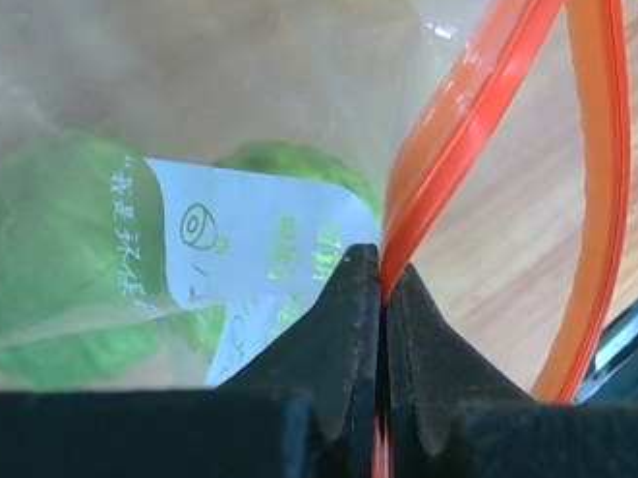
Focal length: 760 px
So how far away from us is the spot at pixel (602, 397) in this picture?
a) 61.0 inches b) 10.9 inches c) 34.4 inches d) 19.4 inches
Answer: d)
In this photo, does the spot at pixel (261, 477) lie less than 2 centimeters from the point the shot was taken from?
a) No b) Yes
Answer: a)
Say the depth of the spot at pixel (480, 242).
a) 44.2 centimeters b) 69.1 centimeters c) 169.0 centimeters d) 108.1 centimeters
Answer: a)
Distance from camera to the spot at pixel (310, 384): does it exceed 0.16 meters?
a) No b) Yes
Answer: a)
